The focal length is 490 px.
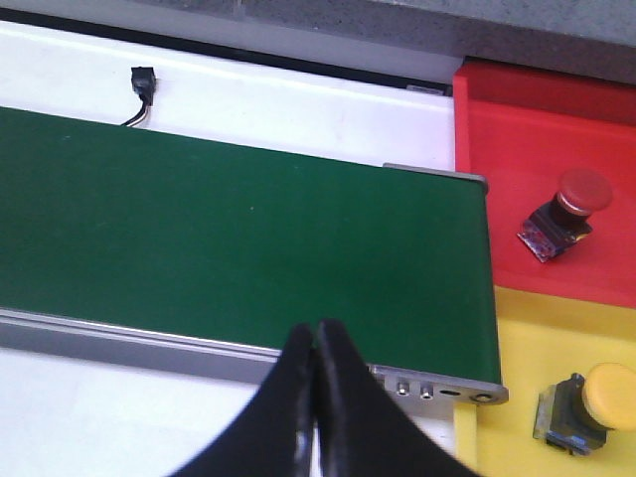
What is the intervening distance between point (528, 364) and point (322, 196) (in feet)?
0.631

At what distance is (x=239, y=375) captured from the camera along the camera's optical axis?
0.318m

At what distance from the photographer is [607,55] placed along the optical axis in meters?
0.443

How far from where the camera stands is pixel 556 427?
1.016 ft

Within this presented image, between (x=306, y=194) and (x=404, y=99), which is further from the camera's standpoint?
(x=404, y=99)

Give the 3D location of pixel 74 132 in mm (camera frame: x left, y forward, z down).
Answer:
(171, 349, -67)

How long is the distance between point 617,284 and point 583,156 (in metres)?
0.143

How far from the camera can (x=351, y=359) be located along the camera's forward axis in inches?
3.67

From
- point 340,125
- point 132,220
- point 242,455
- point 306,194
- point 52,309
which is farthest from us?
point 340,125

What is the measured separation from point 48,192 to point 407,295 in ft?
0.789

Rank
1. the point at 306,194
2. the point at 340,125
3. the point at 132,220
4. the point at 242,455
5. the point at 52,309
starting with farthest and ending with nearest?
the point at 340,125 > the point at 306,194 > the point at 132,220 > the point at 52,309 > the point at 242,455

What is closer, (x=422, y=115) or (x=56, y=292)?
(x=56, y=292)

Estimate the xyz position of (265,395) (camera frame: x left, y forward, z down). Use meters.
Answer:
(0.008, 0.081, 0.028)

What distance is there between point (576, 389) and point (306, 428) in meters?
0.285

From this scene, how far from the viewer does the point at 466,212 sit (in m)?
0.342

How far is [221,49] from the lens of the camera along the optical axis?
1.708 ft

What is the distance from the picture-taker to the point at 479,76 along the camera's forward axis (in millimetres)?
485

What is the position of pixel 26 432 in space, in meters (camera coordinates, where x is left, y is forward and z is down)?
(0.178, 0.305, 0.127)

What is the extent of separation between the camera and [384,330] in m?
0.289

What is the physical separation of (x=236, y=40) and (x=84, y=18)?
0.158 m

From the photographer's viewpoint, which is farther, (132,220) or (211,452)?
(132,220)

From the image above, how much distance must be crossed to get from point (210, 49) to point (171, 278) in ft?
1.032

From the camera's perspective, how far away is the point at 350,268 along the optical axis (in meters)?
0.310
